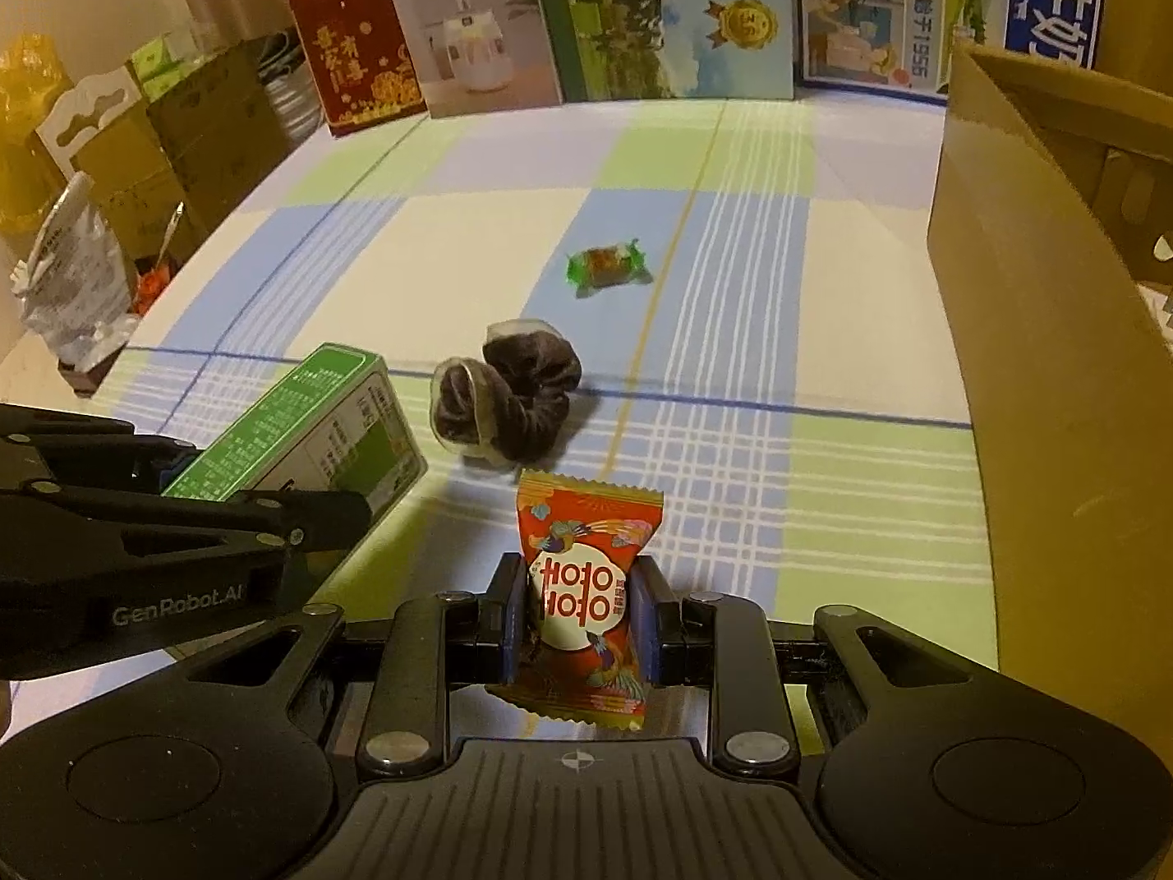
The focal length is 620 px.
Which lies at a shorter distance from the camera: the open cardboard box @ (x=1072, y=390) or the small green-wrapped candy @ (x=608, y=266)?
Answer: The open cardboard box.
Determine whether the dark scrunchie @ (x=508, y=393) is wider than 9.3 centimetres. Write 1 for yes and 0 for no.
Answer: 0
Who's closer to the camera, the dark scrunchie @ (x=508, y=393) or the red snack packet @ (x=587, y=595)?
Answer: The red snack packet.
